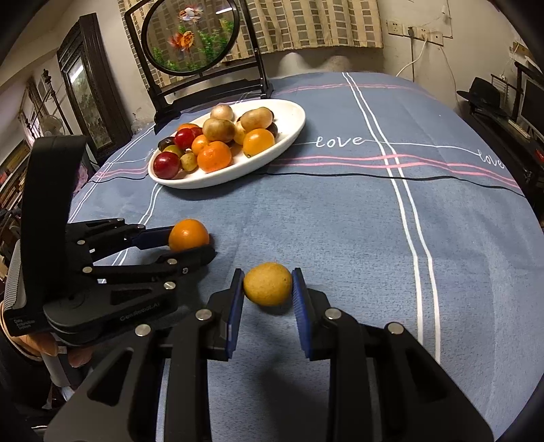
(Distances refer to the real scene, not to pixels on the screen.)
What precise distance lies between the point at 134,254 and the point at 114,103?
164.0cm

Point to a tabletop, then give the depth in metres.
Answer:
(340, 238), 0.161 metres

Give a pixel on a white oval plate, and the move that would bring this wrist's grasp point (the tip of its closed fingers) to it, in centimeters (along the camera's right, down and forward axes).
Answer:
[292,135], offset (2.5, -13.6, 9.7)

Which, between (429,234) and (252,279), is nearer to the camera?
(252,279)

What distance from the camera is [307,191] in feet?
0.670

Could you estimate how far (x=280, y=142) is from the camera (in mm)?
219

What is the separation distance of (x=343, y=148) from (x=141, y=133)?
0.634m

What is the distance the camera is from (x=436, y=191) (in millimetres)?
159

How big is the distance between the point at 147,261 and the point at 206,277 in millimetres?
83

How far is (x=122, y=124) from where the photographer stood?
47.30 inches

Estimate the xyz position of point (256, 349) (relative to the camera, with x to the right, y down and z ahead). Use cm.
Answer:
(-0.9, 8.4, 11.9)

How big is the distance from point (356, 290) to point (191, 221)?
0.145 m

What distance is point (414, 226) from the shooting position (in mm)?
147

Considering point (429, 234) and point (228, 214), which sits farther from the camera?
point (228, 214)

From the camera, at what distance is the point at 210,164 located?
242 millimetres

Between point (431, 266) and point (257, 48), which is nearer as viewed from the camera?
point (431, 266)

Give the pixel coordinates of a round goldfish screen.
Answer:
(190, 37)

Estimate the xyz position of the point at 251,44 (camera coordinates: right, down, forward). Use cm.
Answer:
(-8.7, -84.7, 73.0)

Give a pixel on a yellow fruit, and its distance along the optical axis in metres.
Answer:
[268,283], 0.107 metres

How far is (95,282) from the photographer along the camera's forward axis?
8.4cm

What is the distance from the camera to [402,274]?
12.6cm
